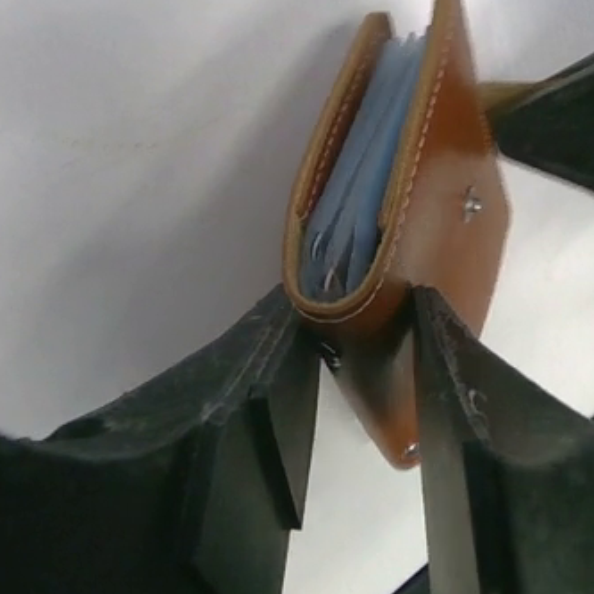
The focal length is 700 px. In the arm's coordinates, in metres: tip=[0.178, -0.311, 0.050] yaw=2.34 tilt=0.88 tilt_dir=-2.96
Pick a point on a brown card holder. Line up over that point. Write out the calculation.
Brown card holder: at (445, 214)
Spot straight below the gripper: (275, 247)
Offset right in the image ≈ 0.017 m
Offset up in the image ≈ 0.016 m
Image right, in the arm's axes = (cos(yaw), sin(yaw)) = (cos(2.34), sin(2.34)) = (-0.696, 0.718)
Image up, in the arm's axes = (-sin(yaw), cos(yaw)) = (-0.718, -0.696)
Move = offset right * image right + offset up * image up = 0.017 * (-0.696, 0.718) + 0.016 * (-0.718, -0.696) = (-0.023, 0.001) m
Target = tip + move = (0.178, -0.311) + (-0.023, 0.001) = (0.155, -0.310) m
Distance to move = sqrt((-0.023)^2 + 0.001^2) = 0.023 m
Lined up already (within 0.02 m)? 0.023 >= 0.02, so no
